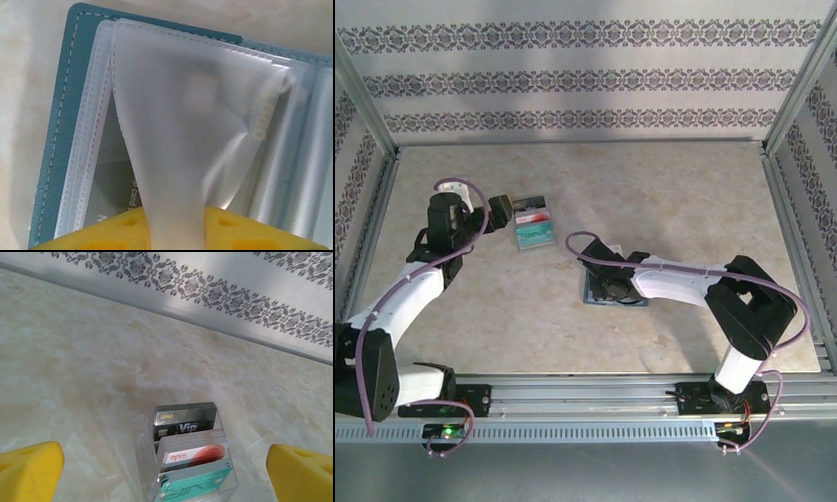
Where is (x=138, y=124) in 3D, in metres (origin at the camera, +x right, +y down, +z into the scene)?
(-0.008, 0.000, 0.089)

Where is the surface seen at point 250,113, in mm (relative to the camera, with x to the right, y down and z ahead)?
(25, -4, 88)

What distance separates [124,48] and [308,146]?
6.2 centimetres

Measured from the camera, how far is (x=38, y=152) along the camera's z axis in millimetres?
113

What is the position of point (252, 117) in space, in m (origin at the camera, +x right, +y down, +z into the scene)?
(0.026, -0.002, 0.088)

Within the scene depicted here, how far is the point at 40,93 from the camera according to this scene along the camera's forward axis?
0.111 m

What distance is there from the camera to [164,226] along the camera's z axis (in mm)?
87

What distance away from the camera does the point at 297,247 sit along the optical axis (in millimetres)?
66

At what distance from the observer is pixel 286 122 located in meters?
0.088

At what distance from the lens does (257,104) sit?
3.45 inches

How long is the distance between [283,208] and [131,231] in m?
0.047

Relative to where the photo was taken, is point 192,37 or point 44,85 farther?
point 44,85

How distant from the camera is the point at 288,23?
97mm

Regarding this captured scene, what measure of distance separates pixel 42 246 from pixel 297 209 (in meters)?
0.071

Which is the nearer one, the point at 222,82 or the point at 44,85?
the point at 222,82

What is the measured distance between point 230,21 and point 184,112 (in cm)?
3.7

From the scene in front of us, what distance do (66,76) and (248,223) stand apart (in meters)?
0.075

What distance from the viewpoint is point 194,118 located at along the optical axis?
8.8 cm

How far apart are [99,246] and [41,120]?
0.058 m

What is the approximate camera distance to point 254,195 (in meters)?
0.093
